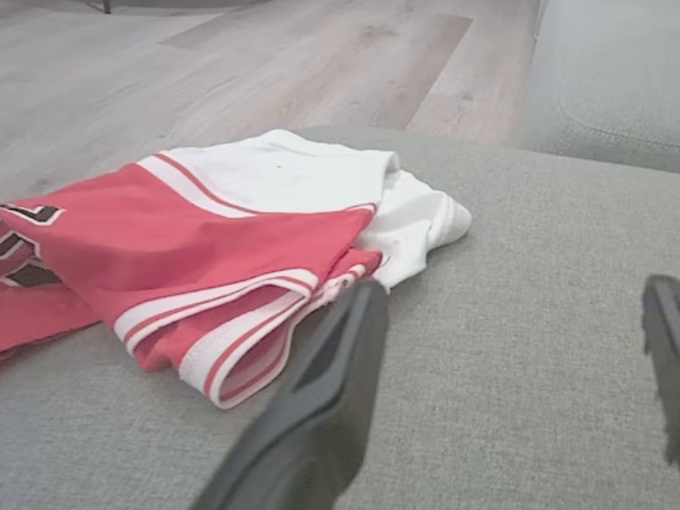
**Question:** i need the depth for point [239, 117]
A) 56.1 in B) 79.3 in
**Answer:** A) 56.1 in

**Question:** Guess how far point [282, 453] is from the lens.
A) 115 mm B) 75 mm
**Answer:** B) 75 mm

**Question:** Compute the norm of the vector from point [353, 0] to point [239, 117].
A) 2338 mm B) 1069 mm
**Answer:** B) 1069 mm

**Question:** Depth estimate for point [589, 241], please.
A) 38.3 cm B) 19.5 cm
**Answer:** A) 38.3 cm

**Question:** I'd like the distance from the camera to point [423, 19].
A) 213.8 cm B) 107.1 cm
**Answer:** A) 213.8 cm

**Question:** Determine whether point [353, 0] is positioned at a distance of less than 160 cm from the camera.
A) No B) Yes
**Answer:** A) No

